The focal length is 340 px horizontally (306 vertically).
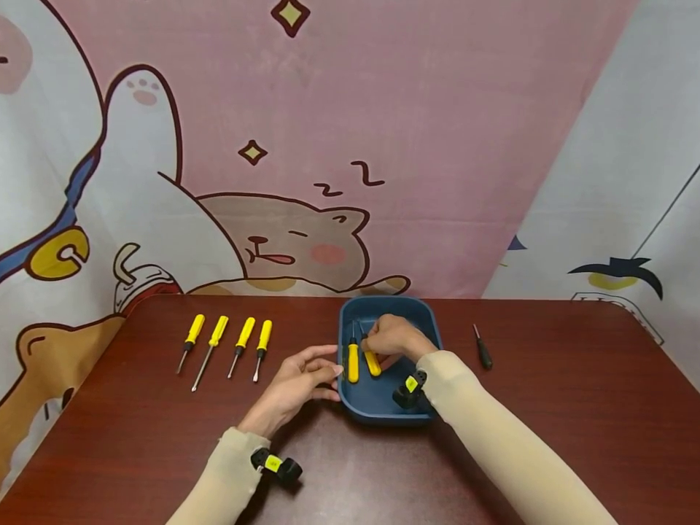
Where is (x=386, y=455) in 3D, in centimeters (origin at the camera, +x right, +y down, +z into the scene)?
(5.0, 29.7, 47.8)

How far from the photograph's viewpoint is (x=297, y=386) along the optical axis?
45.2cm

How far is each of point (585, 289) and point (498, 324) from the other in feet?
0.641

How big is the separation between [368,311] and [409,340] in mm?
164

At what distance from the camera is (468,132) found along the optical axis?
465 mm

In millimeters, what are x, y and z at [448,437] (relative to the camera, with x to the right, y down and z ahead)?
(139, 277, 499)

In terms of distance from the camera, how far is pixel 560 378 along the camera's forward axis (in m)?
0.567

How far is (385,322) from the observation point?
0.557 metres

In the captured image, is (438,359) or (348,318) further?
(348,318)

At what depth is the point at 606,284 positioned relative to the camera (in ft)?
2.266

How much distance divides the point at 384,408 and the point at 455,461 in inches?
4.58

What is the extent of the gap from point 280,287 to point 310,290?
0.062 meters

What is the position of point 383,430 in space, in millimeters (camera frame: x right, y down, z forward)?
(48, 274, 507)

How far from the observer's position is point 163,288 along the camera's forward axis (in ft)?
2.373

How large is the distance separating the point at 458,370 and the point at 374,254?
274 mm

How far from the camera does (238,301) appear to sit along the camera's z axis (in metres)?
0.718

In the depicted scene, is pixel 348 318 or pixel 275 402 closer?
pixel 275 402

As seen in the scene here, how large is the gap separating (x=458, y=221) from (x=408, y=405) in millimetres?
323

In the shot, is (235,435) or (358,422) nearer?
(235,435)

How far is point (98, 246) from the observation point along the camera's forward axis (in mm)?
560

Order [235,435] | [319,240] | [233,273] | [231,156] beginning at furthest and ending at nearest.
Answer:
[233,273], [319,240], [231,156], [235,435]

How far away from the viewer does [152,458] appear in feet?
1.556

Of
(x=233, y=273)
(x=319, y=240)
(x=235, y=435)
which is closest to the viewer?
(x=235, y=435)
